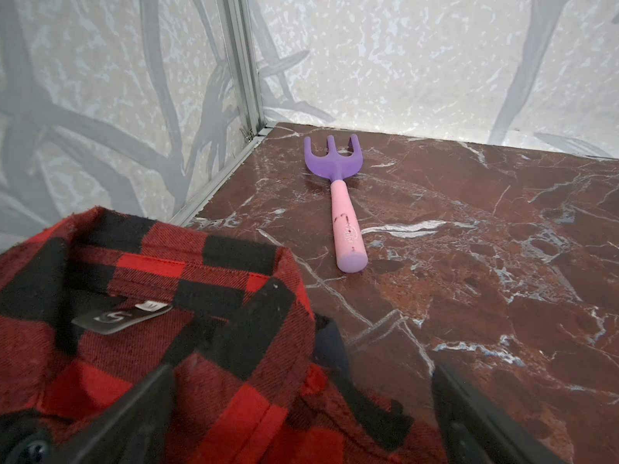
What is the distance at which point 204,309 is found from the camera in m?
0.130

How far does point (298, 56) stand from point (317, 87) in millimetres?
50

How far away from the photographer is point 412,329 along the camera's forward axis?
191 millimetres

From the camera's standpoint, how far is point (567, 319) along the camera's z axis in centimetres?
19.2

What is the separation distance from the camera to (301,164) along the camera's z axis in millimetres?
346

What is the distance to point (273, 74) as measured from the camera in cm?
43.0

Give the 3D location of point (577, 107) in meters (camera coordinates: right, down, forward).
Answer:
(0.339, -0.147, 0.338)

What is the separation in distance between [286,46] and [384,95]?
6.50 inches

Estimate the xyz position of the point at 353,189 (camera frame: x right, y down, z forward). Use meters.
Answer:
(0.050, -0.046, 0.305)

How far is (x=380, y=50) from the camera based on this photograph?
365 mm

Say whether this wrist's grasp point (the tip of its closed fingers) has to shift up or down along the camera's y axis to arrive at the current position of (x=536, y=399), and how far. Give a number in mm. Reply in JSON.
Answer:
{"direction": "down", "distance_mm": 44}

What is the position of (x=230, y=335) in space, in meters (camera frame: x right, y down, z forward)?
(-0.029, 0.036, 0.096)

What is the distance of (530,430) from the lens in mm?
150

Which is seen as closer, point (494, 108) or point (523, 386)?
point (523, 386)

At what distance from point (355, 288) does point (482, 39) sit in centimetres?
33.7

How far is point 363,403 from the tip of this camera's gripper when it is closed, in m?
0.033

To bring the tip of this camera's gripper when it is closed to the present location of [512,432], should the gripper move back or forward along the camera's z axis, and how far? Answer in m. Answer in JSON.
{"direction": "back", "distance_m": 0.031}

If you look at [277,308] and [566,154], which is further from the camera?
[566,154]

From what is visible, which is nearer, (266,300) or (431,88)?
(266,300)

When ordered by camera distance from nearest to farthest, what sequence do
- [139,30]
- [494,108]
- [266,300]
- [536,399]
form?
[266,300] < [536,399] < [139,30] < [494,108]

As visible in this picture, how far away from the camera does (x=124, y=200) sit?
0.292 metres

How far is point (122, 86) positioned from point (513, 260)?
1.340 feet

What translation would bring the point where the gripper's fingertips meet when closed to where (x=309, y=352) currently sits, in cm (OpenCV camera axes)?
(0.3, -0.1, 2.0)

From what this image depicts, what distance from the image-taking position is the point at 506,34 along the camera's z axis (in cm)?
31.7

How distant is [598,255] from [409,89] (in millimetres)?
283

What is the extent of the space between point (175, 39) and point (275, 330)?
363 millimetres

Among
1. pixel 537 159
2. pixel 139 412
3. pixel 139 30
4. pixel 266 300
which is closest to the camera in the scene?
pixel 139 412
